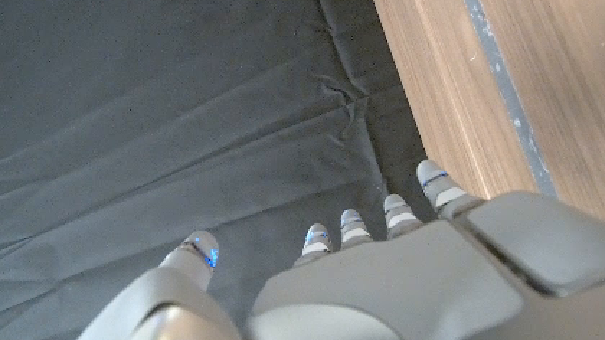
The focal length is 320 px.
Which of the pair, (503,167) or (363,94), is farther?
(363,94)

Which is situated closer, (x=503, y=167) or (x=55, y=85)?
(x=503, y=167)

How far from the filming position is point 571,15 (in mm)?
154

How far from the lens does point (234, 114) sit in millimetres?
561

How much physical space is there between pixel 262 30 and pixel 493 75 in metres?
0.425

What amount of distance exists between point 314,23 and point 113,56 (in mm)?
405

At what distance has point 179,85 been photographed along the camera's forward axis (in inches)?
23.29

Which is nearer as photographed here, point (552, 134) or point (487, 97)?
point (552, 134)

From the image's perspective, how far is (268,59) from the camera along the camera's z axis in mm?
560

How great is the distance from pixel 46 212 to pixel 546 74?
30.73 inches

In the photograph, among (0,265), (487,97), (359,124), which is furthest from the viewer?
(0,265)

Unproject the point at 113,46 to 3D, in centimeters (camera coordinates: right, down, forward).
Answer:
(-37.6, -22.5, 63.6)

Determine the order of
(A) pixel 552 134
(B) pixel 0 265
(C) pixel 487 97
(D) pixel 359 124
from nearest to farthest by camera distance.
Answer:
(A) pixel 552 134 < (C) pixel 487 97 < (D) pixel 359 124 < (B) pixel 0 265

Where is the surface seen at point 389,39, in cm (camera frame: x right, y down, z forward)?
(13.9, -19.1, 50.7)

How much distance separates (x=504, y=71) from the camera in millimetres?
223

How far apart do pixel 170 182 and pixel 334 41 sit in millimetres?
365

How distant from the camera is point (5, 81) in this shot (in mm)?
689

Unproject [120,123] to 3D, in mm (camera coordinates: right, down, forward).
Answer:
(-346, -82, 610)

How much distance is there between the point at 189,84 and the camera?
0.588 meters

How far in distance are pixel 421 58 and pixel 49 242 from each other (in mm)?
709

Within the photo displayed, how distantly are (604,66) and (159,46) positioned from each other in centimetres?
64.7

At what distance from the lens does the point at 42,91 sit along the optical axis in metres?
0.661

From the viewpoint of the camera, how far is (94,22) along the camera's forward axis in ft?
2.145
